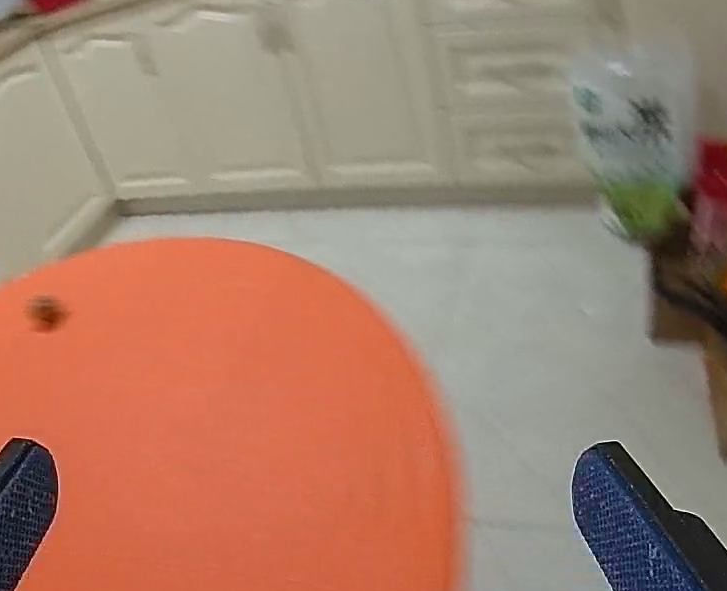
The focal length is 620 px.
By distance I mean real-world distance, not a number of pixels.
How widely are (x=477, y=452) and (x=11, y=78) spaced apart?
165.3 cm

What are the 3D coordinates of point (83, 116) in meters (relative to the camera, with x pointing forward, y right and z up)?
(1.834, -0.921, 0.594)

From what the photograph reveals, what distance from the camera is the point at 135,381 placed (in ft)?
1.289

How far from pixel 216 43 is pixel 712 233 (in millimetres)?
1320

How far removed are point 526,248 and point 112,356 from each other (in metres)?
1.287

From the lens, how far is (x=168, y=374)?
0.394 m

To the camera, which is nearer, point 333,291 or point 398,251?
point 333,291

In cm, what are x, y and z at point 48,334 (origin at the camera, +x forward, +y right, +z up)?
(45.7, -25.6, -3.3)

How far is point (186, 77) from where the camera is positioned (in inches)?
65.14

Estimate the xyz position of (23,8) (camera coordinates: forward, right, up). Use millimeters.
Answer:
(1886, -1264, 1085)

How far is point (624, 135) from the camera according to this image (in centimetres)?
132.2

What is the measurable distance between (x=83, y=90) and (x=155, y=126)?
0.929ft

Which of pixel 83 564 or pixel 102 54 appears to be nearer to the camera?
pixel 83 564

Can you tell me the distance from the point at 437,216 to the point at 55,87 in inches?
50.59

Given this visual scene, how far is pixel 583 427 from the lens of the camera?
1120mm

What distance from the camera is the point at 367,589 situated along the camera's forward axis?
0.842ft

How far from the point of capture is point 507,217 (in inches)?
65.29

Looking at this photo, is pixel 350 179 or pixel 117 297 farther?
pixel 350 179

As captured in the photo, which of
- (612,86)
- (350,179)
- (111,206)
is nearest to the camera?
(612,86)

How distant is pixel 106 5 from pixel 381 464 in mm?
1716

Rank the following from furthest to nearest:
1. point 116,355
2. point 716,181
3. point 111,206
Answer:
point 111,206 → point 716,181 → point 116,355

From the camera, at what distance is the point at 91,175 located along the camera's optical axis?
6.355 ft

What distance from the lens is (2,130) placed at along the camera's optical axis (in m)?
1.559
